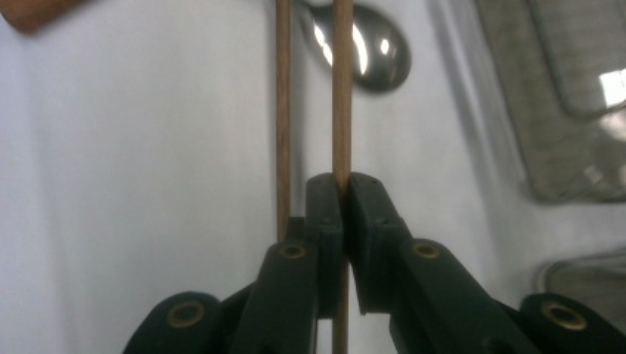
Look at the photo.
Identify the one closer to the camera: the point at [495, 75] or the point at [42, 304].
the point at [42, 304]
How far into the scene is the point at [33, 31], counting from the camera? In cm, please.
about 14 cm
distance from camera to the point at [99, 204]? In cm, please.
about 13 cm
